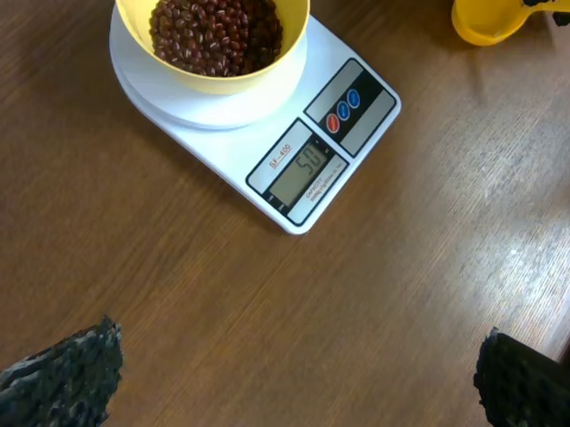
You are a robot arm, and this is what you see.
pixel of the scoop:
[495, 18]
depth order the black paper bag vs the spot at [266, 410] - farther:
not visible
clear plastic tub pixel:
can't see any clear plastic tub
